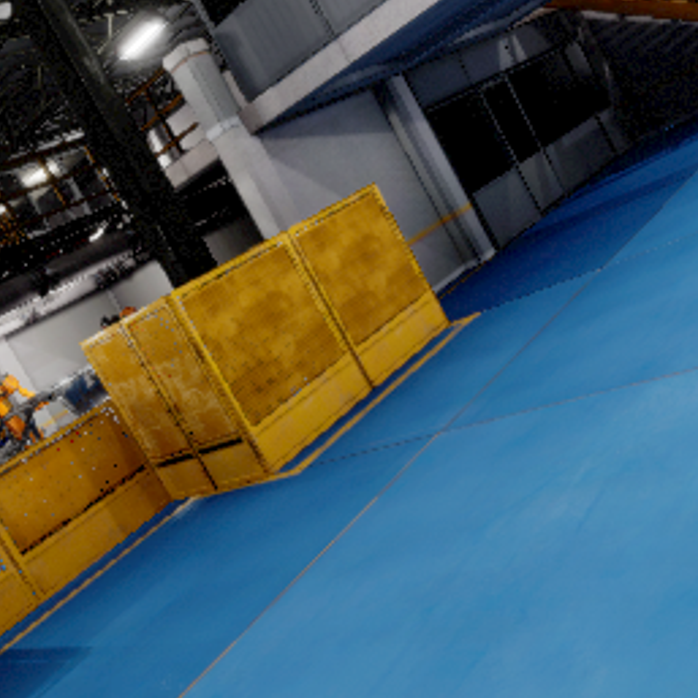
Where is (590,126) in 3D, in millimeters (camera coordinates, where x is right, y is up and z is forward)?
(5735, 5327, 20391)

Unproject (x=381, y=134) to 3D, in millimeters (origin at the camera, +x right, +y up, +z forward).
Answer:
(592, 3937, 15642)

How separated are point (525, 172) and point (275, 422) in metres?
10.3

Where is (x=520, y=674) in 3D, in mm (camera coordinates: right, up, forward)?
(752, -1423, 3901)

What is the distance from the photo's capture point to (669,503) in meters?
4.58

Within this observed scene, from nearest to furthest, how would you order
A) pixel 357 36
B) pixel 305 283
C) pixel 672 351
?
pixel 672 351 → pixel 305 283 → pixel 357 36

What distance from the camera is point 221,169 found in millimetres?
16745

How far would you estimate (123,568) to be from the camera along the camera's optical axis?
9.09m

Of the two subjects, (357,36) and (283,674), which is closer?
(283,674)

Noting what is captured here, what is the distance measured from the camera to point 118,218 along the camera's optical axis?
15533 mm

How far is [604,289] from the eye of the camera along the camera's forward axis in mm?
9514

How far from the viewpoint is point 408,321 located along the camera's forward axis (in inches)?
461

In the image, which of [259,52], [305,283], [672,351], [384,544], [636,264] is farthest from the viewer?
[259,52]

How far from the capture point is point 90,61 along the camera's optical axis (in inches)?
377

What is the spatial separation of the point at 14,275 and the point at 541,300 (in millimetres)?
8141

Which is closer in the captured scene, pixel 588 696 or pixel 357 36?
pixel 588 696

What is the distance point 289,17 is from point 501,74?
25.1 feet

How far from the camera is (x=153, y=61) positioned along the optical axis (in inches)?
1085

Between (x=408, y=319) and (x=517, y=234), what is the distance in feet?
20.1

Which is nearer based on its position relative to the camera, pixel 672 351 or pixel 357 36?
pixel 672 351

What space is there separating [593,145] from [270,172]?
10.1m

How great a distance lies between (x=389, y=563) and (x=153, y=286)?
17.6 m

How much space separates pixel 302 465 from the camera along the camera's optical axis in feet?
30.2
